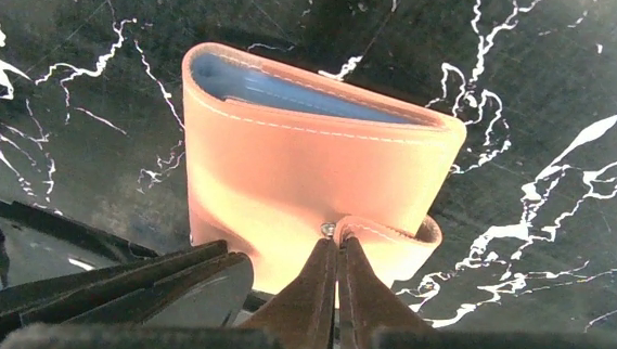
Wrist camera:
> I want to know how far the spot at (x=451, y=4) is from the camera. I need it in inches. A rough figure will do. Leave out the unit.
4
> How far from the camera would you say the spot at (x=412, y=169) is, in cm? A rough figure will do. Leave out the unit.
13
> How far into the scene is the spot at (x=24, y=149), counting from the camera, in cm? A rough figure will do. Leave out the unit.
18
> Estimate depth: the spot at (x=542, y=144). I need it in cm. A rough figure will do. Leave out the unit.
13
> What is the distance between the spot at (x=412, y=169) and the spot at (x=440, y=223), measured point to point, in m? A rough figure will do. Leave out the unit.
0.04
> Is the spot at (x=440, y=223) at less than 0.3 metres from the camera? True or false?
True
